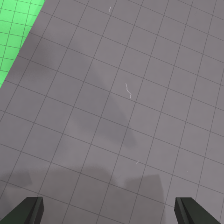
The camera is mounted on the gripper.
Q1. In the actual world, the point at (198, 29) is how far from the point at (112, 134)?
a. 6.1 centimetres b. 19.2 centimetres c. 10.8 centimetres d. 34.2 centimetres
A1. c

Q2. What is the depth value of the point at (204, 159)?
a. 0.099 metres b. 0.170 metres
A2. b

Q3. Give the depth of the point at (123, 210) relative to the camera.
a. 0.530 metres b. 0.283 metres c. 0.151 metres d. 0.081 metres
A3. c

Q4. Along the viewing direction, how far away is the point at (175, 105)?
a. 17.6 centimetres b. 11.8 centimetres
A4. a

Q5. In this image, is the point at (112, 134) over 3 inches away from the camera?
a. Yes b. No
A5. a

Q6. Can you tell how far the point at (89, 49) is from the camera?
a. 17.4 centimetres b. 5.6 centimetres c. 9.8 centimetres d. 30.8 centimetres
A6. a

